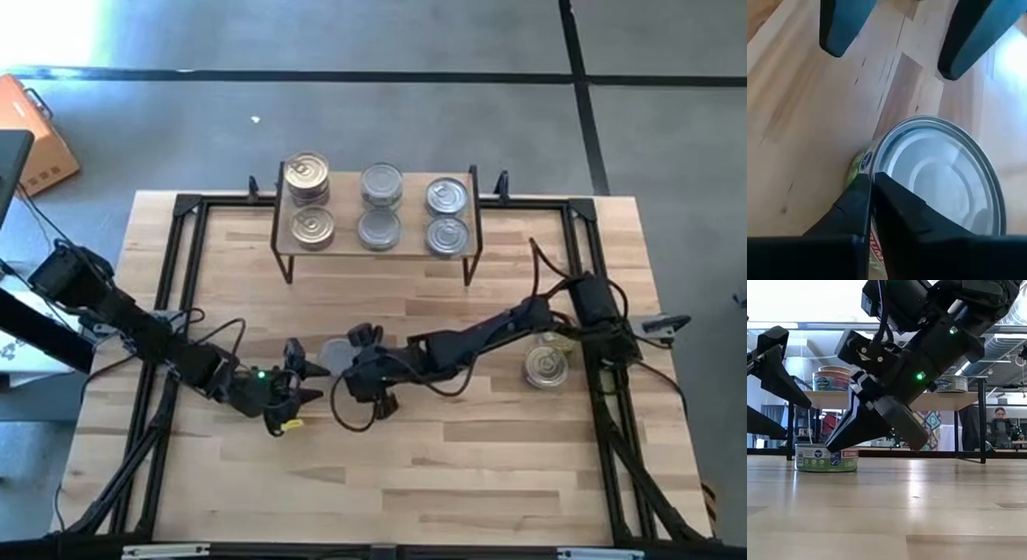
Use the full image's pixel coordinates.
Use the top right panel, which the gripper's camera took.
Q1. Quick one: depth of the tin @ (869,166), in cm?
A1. Looks like 11.0 cm.

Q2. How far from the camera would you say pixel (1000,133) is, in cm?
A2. About 22.1 cm.

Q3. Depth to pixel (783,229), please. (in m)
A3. 0.106 m from the camera.

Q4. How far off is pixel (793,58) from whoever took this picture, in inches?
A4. Depth: 5.3 in.

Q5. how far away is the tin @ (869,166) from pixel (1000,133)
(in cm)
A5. My estimate is 15.0 cm.

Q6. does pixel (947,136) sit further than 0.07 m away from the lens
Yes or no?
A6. yes

